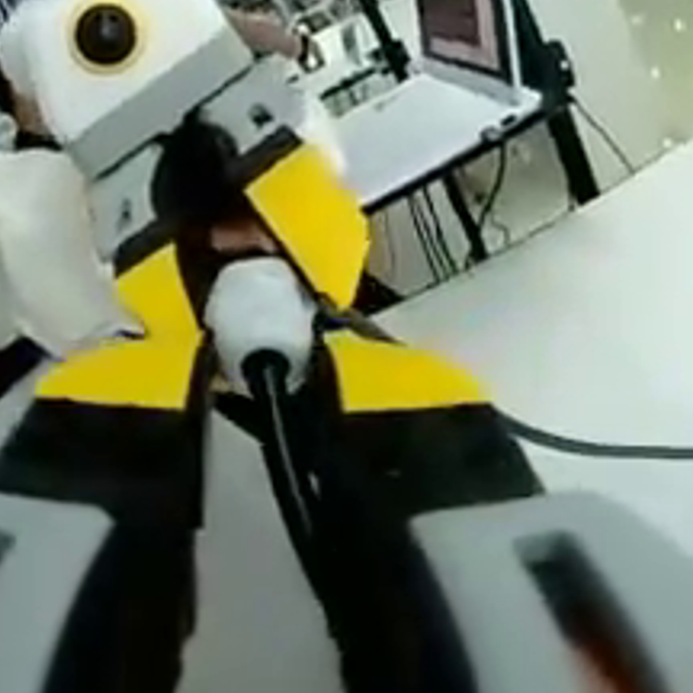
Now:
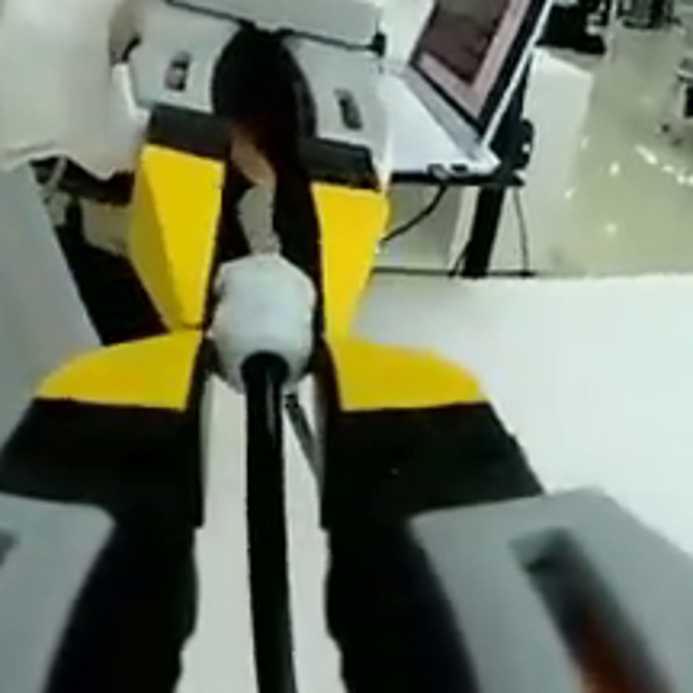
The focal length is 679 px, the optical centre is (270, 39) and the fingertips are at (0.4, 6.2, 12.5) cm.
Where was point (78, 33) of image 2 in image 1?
[59, 224]
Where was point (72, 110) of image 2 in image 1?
[86, 290]
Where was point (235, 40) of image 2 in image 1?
[163, 154]
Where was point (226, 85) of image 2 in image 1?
[164, 192]
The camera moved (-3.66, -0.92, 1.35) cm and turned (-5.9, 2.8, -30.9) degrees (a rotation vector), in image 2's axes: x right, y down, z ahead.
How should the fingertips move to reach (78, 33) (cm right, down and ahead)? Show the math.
Match in image 1: (59, 224)
Lens distortion: too large to triangulate
Depth ≈ 31.8 cm
Right of the camera ≈ -9.2 cm
Down from the camera ≈ -0.3 cm
From the fingertips = (right, down, depth) - fingertips = (-9.2, -0.3, 31.8) - (0.4, 6.2, 12.5) = (-9.6, -6.5, 19.3) cm
Would closing now pinch that exact spot? no
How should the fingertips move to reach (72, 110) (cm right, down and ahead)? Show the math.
Match in image 1: (86, 290)
Lens distortion: too large to triangulate
Depth ≈ 32.5 cm
Right of the camera ≈ -9.8 cm
Down from the camera ≈ 3.5 cm
From the fingertips = (right, down, depth) - fingertips = (-9.8, 3.5, 32.5) - (0.4, 6.2, 12.5) = (-10.2, -2.7, 20.0) cm
Would closing now pinch that exact spot? no
